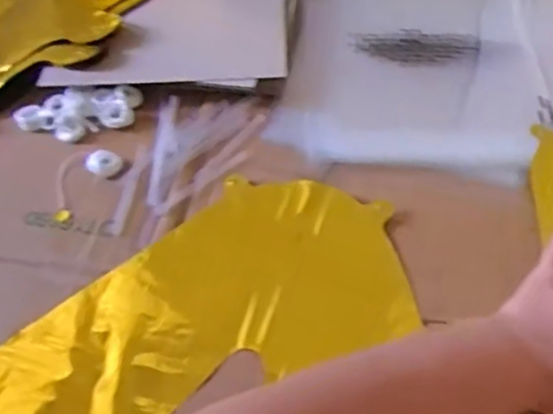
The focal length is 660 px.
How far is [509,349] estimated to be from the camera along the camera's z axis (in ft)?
1.10

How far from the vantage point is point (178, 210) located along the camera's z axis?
48.9 cm

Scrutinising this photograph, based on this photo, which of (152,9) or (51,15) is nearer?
(152,9)

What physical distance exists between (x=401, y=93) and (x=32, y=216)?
295mm

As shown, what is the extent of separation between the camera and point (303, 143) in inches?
20.20

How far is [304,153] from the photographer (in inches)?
19.93

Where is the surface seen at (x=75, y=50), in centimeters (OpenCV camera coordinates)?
(-16.8, -13.3, 56.4)

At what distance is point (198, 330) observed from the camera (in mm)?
431

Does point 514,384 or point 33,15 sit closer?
point 514,384

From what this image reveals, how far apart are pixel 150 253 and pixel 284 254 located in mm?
92

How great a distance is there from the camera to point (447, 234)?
46.6cm

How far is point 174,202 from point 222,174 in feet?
0.13

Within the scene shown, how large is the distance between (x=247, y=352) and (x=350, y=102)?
22.1cm

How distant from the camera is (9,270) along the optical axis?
0.46m

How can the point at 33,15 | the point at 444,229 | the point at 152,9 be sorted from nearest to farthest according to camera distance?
1. the point at 444,229
2. the point at 152,9
3. the point at 33,15

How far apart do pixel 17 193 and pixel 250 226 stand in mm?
170

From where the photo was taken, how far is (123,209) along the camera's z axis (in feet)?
1.61

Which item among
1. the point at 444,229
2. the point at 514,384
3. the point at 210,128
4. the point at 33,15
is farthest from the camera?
the point at 33,15

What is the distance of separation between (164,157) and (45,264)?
11.1 cm

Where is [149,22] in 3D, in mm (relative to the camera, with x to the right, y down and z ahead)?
(-110, -162, 576)

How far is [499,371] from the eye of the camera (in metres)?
0.33

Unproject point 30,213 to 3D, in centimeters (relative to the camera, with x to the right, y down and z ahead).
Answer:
(-17.1, 0.2, 48.9)
